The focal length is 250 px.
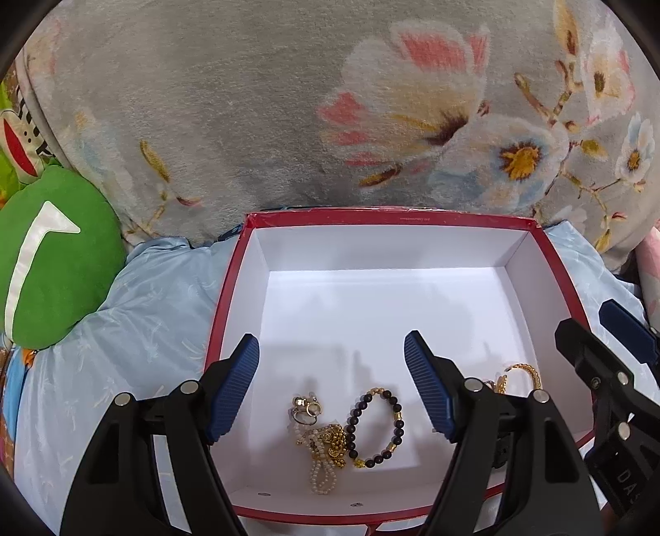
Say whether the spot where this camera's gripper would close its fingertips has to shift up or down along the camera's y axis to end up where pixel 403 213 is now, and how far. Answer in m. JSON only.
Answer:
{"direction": "up", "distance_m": 0.086}

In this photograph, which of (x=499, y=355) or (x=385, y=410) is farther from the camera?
(x=499, y=355)

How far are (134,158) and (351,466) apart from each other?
0.43 m

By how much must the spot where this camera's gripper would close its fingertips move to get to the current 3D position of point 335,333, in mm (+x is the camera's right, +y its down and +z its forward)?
(6, 32, 121)

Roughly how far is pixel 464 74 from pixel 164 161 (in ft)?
1.17

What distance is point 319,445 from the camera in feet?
0.57

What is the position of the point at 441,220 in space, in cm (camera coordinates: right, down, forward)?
(11.2, -4.7, 23.5)

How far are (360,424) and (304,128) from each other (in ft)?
0.96

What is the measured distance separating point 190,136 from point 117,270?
0.937 feet

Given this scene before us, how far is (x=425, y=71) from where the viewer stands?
0.573ft

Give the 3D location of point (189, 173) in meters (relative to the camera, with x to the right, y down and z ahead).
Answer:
(-0.181, -0.121, 0.275)

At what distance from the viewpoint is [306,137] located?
24.8 cm

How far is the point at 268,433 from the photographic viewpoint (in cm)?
18.9

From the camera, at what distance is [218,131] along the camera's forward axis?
23.4cm

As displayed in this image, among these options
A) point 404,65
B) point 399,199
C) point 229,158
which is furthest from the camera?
point 399,199

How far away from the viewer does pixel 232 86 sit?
7.53 inches

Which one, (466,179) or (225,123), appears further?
(466,179)

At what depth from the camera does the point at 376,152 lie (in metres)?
0.26

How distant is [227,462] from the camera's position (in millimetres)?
142

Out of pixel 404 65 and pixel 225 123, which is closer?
pixel 404 65

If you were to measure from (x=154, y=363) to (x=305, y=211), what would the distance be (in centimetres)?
24.7

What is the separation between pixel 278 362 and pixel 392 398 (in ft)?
0.37

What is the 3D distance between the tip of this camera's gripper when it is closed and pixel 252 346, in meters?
0.04

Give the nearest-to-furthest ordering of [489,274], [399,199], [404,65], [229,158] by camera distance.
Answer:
[404,65], [229,158], [489,274], [399,199]

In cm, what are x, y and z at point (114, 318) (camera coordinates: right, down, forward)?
(-31.4, 7.5, 26.7)

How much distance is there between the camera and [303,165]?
28.3cm

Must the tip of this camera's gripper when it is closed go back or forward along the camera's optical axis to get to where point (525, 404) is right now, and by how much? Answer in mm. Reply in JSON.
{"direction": "back", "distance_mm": 71}
